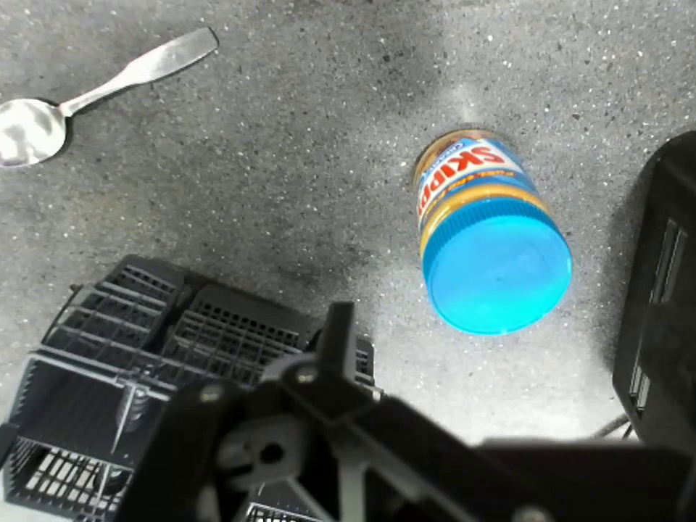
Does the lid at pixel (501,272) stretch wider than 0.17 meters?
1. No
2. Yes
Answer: 1
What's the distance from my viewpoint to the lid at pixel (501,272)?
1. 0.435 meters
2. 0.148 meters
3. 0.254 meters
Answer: 3
